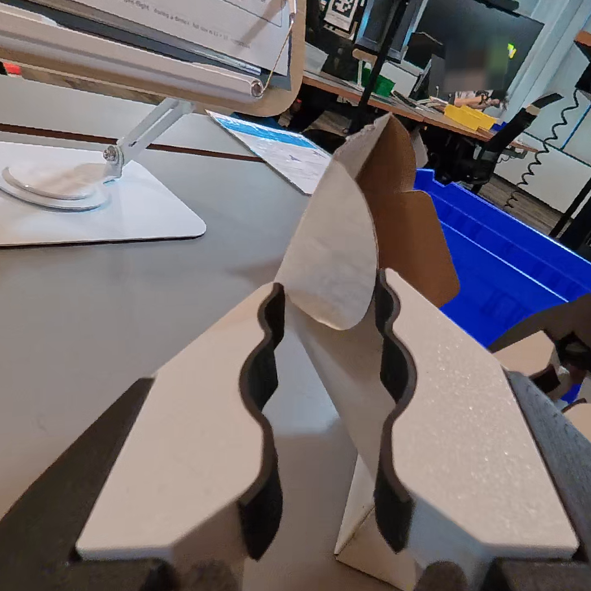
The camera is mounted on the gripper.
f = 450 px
The picture puts point column 97, row 479 at a depth of 2.9 in.
Comparing point column 243, row 91 with point column 540, row 268, the object at greater depth is point column 540, row 268.
Of point column 203, row 404 and point column 581, row 412, the camera is farther from point column 581, row 412.
The Euclidean distance from point column 45, row 358 to point column 97, row 479 measures 8.5 in.
The depth at point column 45, row 358 is 10.3 in.
